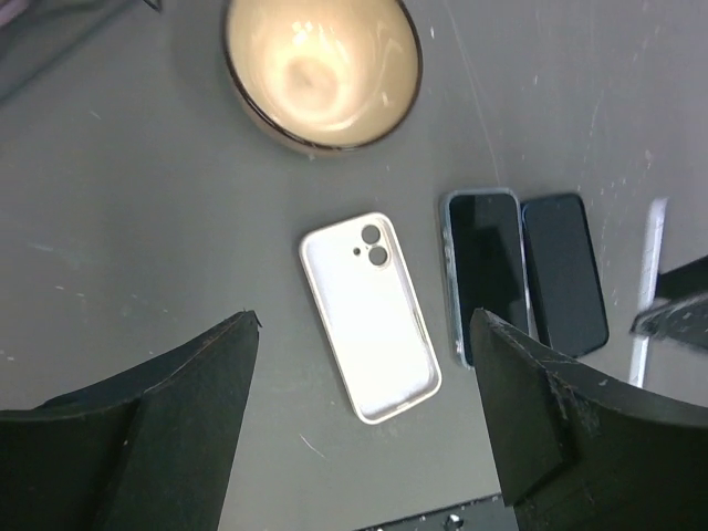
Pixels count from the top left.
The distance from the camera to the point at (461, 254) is 14.1 inches.
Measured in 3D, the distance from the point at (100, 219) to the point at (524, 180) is 13.6 inches.
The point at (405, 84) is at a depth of 11.5 inches.
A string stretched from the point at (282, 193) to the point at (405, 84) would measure 4.5 inches.
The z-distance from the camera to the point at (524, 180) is 15.6 inches.
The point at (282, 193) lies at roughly 12.5 inches from the camera.
